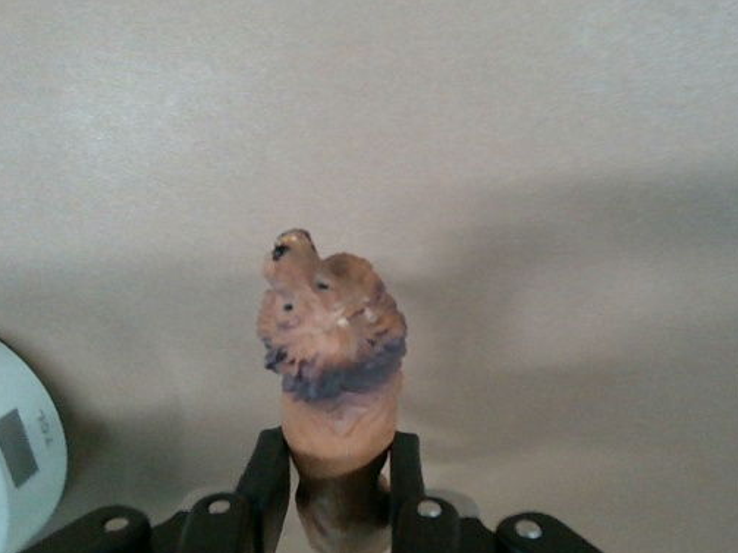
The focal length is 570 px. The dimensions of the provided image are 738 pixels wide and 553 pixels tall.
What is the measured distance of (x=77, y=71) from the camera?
0.210 metres

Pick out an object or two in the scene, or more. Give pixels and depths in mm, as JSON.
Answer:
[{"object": "upright lion statue", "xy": [333, 358], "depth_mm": 120}]

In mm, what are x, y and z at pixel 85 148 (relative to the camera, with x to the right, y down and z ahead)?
(-108, -49, 216)

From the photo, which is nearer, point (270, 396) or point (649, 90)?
point (649, 90)

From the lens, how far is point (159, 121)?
21.2cm

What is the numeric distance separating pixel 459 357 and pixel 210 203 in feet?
0.370

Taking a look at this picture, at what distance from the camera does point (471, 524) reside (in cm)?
12.2

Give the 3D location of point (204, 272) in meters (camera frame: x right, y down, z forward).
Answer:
(-0.064, -0.002, 0.222)

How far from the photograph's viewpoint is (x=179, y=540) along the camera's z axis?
4.22 inches

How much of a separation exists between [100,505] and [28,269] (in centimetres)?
10.7

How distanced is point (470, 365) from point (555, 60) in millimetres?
116

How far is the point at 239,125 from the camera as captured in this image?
210 mm

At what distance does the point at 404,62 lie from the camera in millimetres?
201

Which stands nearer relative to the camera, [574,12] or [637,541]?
[574,12]

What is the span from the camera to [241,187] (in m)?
0.214

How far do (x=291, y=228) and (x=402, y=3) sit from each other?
3.52 inches

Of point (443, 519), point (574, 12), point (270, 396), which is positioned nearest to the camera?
point (443, 519)

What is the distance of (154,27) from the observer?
20.5 cm
